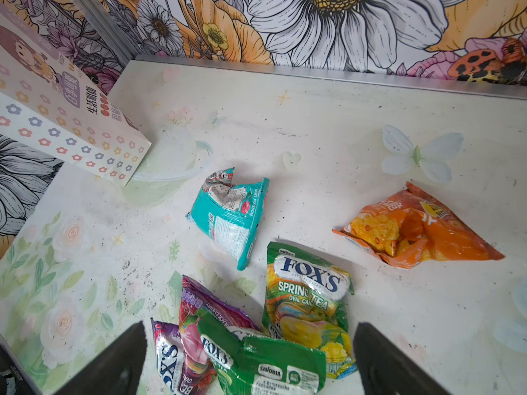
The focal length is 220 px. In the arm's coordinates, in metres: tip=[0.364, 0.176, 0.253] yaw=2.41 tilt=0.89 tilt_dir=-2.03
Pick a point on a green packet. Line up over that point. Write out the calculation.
Green packet: at (261, 365)
Going straight down, the gripper lands at: (298, 314)
Error right in the image ≈ -0.030 m
Error up in the image ≈ -0.037 m
Image right, in the arm's axes = (cos(yaw), sin(yaw)) = (cos(2.41), sin(2.41)) = (-0.744, 0.668)
Image up, in the arm's axes = (-sin(yaw), cos(yaw)) = (-0.668, -0.744)
Move = error right × image right + error up × image up = -0.030 × (-0.744, 0.668) + (-0.037) × (-0.668, -0.744) = (0.047, 0.007) m
Target = tip + move = (0.364, 0.176) + (0.047, 0.007) = (0.411, 0.183) m
Distance to move = √(0.047² + 0.007²) = 0.048 m
Already lined up (within 0.02 m)? 0.048 ≥ 0.02, so no
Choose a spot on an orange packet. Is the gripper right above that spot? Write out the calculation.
Orange packet: at (406, 229)
Going straight down, the gripper lands at: (298, 314)
Error right in the image ≈ 0.125 m
Error up in the image ≈ 0.080 m
Image right, in the arm's axes = (cos(yaw), sin(yaw)) = (cos(2.41), sin(2.41)) = (-0.744, 0.668)
Image up, in the arm's axes = (-sin(yaw), cos(yaw)) = (-0.668, -0.744)
Move = error right × image right + error up × image up = 0.125 × (-0.744, 0.668) + 0.080 × (-0.668, -0.744) = (-0.146, 0.024) m
Target = tip + move = (0.364, 0.176) + (-0.146, 0.024) = (0.218, 0.200) m
Distance to move = √((-0.146)² + 0.024²) = 0.148 m
Lined up (within 0.02 m)? 0.148 ≥ 0.02, so no
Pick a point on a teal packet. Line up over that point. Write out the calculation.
Teal packet: at (226, 211)
Going straight down, the gripper lands at: (298, 314)
Error right in the image ≈ -0.091 m
Error up in the image ≈ 0.130 m
Image right, in the arm's axes = (cos(yaw), sin(yaw)) = (cos(2.41), sin(2.41)) = (-0.744, 0.668)
Image up, in the arm's axes = (-sin(yaw), cos(yaw)) = (-0.668, -0.744)
Move = error right × image right + error up × image up = -0.091 × (-0.744, 0.668) + 0.130 × (-0.668, -0.744) = (-0.019, -0.158) m
Target = tip + move = (0.364, 0.176) + (-0.019, -0.158) = (0.345, 0.018) m
Distance to move = √((-0.019)² + (-0.158)²) = 0.159 m
Already lined up (within 0.02 m)? 0.159 ≥ 0.02, so no
